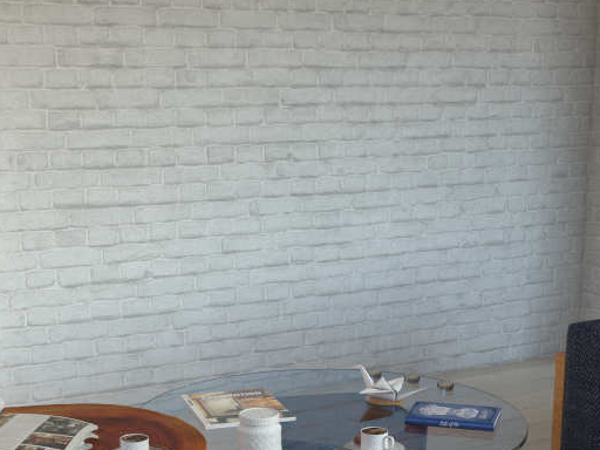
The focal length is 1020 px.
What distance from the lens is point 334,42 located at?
442 cm

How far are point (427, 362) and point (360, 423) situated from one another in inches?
86.0

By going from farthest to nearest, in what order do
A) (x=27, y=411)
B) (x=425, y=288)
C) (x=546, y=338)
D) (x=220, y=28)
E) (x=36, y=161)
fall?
(x=546, y=338), (x=425, y=288), (x=220, y=28), (x=36, y=161), (x=27, y=411)

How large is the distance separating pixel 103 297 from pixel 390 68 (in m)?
1.62

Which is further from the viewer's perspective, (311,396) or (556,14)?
(556,14)

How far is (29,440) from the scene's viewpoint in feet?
7.32

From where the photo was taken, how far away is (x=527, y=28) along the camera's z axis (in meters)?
4.95

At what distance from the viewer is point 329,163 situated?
4.46 metres

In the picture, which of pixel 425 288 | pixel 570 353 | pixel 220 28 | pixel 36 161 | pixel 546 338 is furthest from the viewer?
pixel 546 338

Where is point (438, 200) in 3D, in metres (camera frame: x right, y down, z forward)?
(0.63, -0.10, 4.78)

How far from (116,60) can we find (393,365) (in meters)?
1.87

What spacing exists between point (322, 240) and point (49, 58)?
4.58ft

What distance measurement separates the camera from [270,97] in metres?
4.28

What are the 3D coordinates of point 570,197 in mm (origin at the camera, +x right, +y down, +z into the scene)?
(1330, -124, 5194)

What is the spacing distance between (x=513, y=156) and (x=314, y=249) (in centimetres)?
116

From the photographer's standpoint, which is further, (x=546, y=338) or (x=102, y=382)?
(x=546, y=338)

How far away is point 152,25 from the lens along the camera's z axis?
400 centimetres

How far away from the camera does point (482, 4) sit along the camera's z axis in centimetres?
480

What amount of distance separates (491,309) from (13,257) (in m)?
2.36

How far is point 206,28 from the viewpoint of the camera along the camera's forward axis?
4113 mm

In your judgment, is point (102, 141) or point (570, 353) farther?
point (102, 141)

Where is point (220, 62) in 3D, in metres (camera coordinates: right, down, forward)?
(-0.32, -0.64, 4.16)

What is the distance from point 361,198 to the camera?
4561mm
